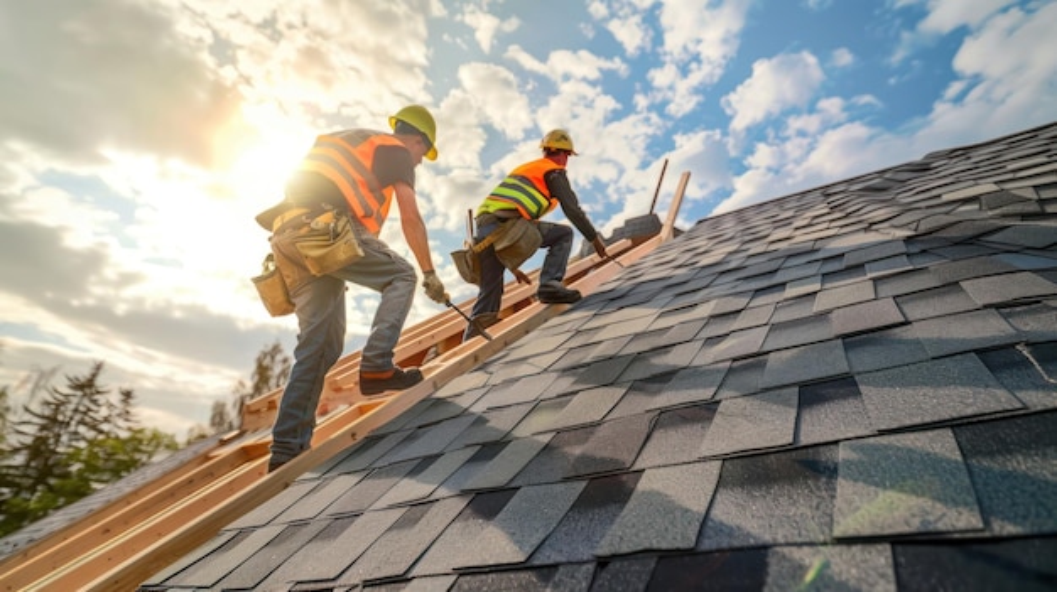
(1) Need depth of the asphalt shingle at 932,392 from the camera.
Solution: approx. 1123 mm
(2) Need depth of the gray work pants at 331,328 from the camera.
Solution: approx. 2476 mm
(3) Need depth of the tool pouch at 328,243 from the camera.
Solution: approx. 2309 mm
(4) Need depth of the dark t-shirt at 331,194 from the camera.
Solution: approx. 2439 mm
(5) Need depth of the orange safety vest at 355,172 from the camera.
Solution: approx. 2450 mm
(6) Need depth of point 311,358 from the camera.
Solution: approx. 2393 mm
